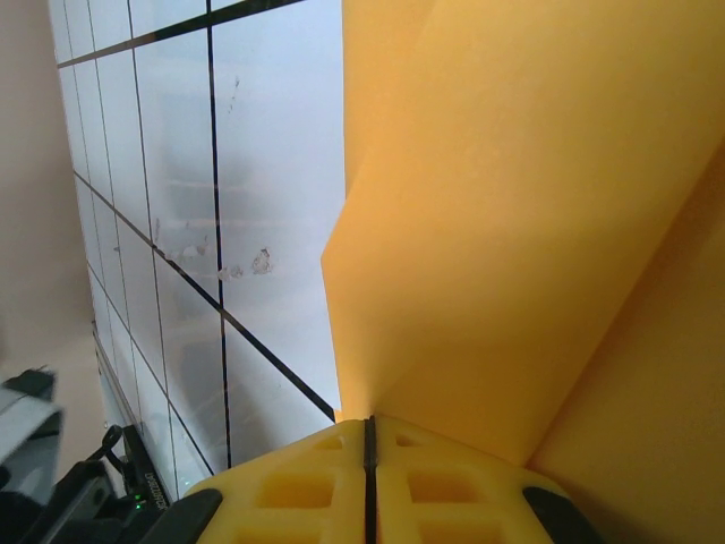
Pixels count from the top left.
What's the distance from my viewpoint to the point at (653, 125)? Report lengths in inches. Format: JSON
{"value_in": 2}
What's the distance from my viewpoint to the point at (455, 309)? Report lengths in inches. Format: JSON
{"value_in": 3}
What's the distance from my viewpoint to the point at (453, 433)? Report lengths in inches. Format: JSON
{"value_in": 3}
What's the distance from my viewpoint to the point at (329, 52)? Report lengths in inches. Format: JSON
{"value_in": 4}
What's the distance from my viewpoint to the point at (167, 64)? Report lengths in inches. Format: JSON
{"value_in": 7}
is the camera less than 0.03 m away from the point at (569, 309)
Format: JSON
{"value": false}
